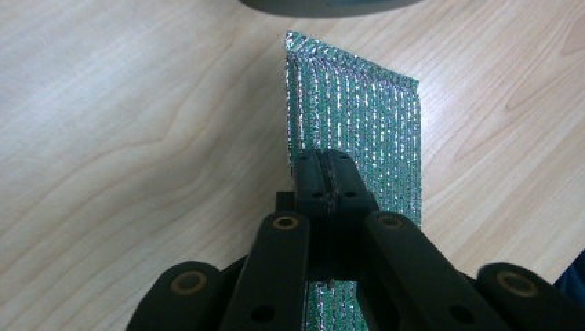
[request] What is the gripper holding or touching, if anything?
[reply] A glittery green and silver pad
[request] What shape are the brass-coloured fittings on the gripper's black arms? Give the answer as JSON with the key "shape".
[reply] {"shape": "round"}
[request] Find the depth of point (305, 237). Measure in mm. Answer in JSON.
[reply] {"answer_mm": 69}
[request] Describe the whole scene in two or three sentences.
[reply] A black gripper reaches over a pale surface with a wood-grain pattern, its closed jaws at a sparkly green and silver ribbed pad. Part of a dark, curved object shows at the top edge, and something dark blue is just visible at the right edge.
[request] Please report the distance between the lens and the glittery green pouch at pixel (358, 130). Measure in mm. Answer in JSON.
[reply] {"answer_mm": 149}
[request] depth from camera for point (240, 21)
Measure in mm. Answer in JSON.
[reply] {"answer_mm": 147}
